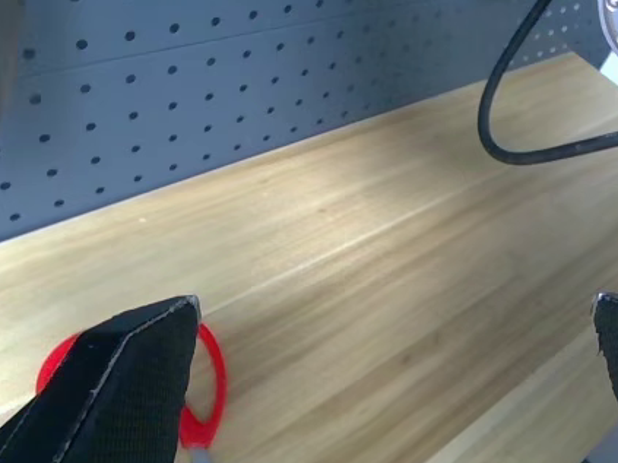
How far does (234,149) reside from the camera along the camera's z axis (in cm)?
40.7

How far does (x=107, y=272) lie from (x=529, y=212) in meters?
0.314

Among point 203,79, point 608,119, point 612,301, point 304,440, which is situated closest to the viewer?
point 612,301

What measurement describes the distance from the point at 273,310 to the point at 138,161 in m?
0.123

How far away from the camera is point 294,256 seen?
14.85 inches

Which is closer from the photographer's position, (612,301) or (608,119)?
(612,301)

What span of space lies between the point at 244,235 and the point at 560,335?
221mm

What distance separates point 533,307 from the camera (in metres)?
0.386

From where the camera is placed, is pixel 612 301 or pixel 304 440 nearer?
pixel 612 301

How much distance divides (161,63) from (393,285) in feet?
0.633

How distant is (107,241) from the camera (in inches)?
14.10

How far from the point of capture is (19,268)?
334 mm

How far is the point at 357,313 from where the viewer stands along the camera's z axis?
0.356 meters

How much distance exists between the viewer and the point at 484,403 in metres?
0.331

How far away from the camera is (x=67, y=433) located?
0.064 m

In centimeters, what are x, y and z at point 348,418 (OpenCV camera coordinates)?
(2.2, 10.3, 31.1)

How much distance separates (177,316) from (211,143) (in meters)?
0.304

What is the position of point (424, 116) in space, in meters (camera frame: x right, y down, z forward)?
(0.101, -0.100, 0.503)

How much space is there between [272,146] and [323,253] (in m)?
0.098

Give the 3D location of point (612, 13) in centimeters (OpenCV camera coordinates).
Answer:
(10.5, -7.5, 19.5)

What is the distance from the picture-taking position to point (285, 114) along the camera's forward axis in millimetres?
412

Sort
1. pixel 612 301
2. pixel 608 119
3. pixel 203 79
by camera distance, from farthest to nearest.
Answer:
pixel 608 119 > pixel 203 79 > pixel 612 301
